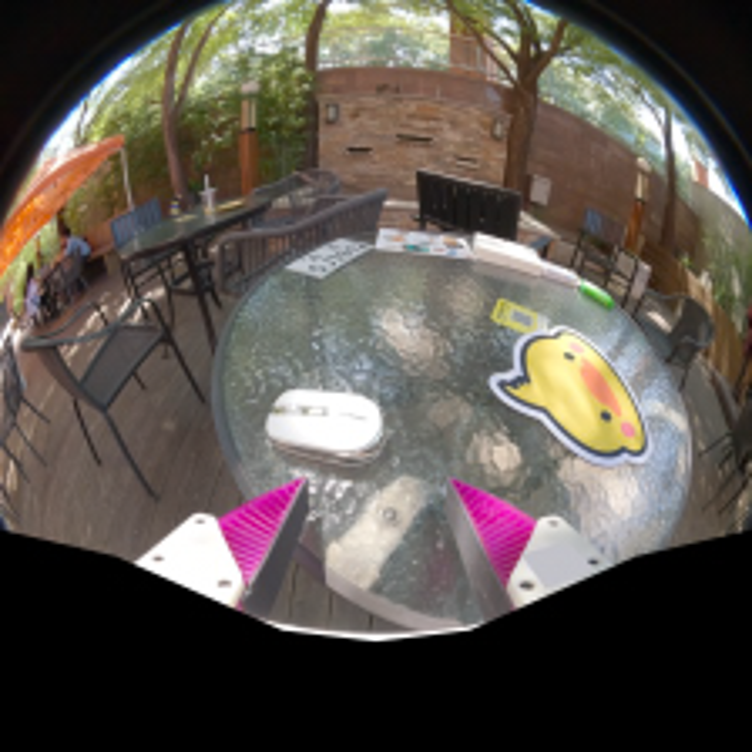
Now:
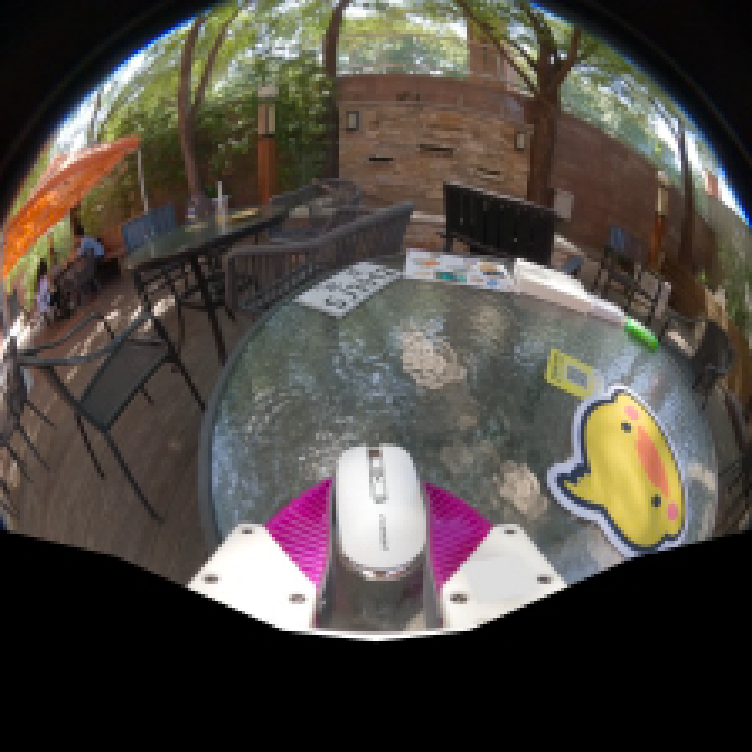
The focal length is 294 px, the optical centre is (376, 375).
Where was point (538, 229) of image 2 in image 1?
[504, 210]
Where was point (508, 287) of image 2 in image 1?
[466, 254]
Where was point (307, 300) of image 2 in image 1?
[292, 268]
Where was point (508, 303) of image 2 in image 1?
[465, 268]
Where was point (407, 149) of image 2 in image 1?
[385, 139]
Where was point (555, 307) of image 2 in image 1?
[510, 271]
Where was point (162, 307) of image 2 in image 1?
[152, 296]
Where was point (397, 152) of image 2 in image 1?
[375, 142]
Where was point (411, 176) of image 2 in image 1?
[389, 165]
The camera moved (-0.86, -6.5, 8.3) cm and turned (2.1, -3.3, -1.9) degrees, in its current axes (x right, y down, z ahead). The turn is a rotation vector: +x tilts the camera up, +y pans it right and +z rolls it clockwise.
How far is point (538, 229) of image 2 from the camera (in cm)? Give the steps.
Match in image 1: (504, 210)
Lens distortion: too large to triangulate
Depth ≈ 78.5 cm
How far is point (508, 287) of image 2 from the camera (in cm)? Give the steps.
Match in image 1: (466, 254)
Lens distortion: too large to triangulate
Depth ≈ 47.9 cm
